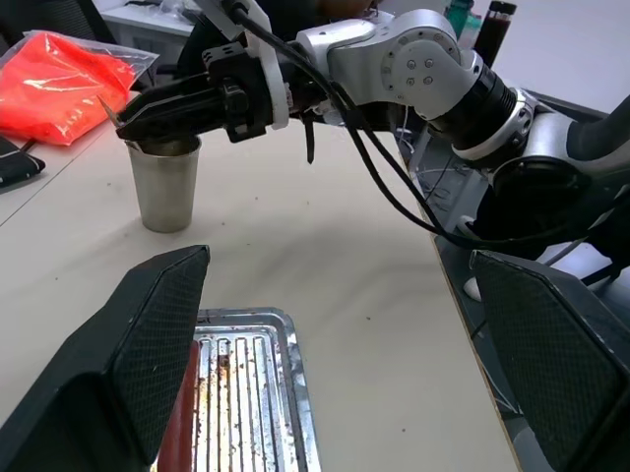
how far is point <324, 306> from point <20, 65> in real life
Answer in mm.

513 mm

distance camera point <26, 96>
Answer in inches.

18.3 in

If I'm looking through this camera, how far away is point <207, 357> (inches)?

10.1 in

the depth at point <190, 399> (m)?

0.229 m

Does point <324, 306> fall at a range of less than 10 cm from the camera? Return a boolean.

False

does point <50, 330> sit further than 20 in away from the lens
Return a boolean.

False

